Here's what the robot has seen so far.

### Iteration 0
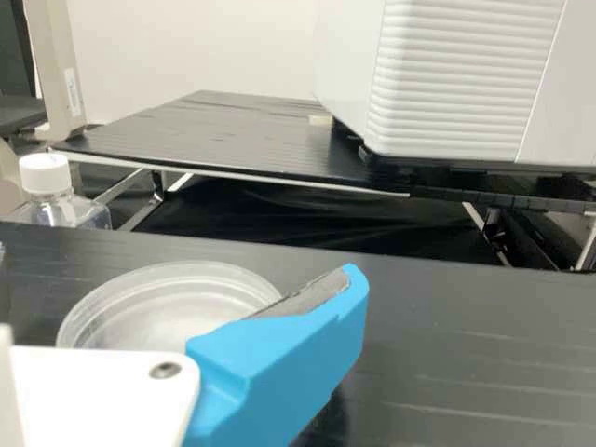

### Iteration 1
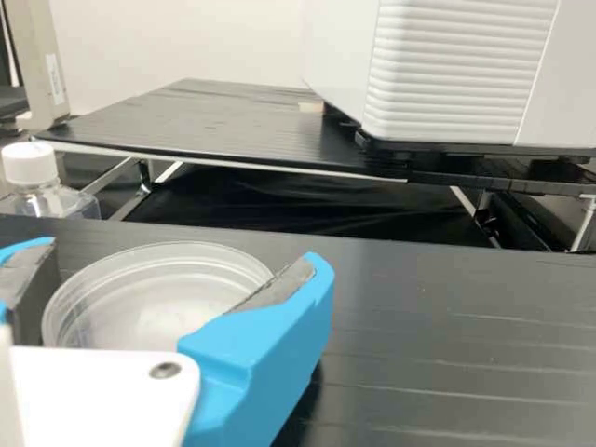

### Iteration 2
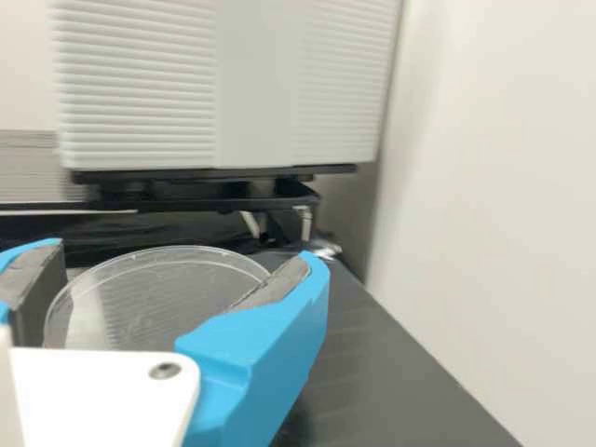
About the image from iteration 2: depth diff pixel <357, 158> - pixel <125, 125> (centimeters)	12.6
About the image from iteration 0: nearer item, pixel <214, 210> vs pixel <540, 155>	pixel <540, 155>
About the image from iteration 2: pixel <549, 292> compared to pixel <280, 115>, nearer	pixel <549, 292>
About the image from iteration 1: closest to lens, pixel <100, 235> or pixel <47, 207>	pixel <100, 235>
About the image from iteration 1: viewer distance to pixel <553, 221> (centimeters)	54.1
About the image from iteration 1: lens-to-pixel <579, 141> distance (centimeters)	38.6
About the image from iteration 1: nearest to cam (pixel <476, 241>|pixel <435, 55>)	pixel <435, 55>
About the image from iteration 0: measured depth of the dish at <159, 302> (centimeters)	19.8
